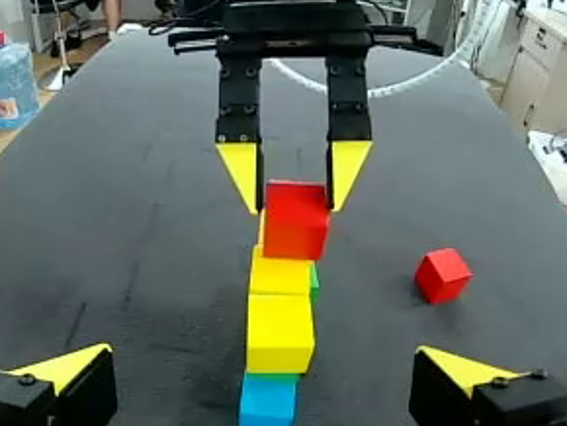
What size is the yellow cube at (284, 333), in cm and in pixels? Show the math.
Actual size ≈ 3.1 cm
Edges: (247, 333), (313, 333)
Size in the image = 313 - 247 = 66 px
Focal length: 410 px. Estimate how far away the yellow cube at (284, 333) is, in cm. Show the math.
Distance from the camera = focal length · actual size / size in the image = 410 · 3.1 / 66 = 19.3 cm
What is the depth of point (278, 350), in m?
0.182
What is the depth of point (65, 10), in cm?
192.5
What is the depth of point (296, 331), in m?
0.186
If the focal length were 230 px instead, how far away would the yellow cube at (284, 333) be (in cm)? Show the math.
Distance from the camera = focal length · actual size / size in the image = 230 · 3.1 / 66 = 10.8 cm
